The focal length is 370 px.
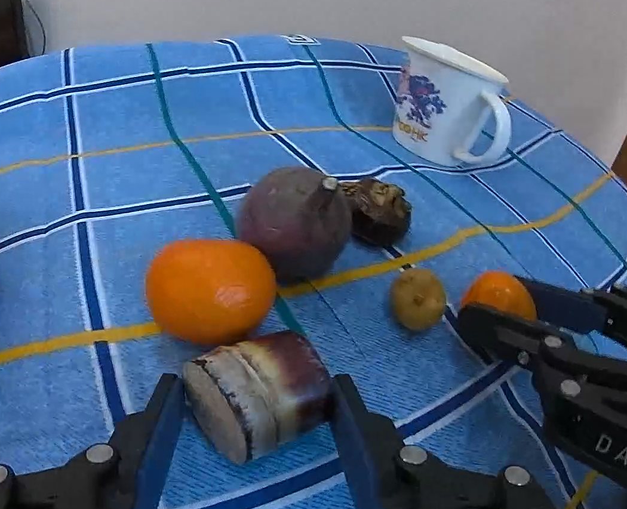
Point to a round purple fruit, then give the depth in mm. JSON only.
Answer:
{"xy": [294, 221], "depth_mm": 144}

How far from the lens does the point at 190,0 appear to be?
3.373 ft

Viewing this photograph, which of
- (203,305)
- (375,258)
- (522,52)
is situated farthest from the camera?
(522,52)

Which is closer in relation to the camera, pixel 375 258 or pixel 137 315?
pixel 137 315

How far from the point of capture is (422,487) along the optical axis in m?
0.065

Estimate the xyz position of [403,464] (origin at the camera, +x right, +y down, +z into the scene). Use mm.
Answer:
(22, 47, 73)

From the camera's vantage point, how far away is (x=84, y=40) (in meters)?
1.132

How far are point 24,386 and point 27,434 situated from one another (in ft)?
0.067

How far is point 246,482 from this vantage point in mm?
101

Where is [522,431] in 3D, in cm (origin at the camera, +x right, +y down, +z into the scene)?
(9.9, 7.5, 13.3)

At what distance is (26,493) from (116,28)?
1.583 meters

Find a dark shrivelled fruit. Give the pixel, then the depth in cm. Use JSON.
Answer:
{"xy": [378, 209], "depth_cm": 19.1}

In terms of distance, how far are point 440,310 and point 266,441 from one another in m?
0.095

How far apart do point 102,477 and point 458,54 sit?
0.385 m

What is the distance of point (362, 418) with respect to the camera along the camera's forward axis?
9.1cm

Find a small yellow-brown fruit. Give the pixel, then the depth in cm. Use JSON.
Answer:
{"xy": [420, 299], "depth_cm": 15.2}

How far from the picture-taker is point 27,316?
12.3cm

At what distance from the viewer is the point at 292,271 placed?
156 millimetres

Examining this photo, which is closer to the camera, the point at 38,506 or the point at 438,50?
the point at 38,506

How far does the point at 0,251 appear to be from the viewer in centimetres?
14.5
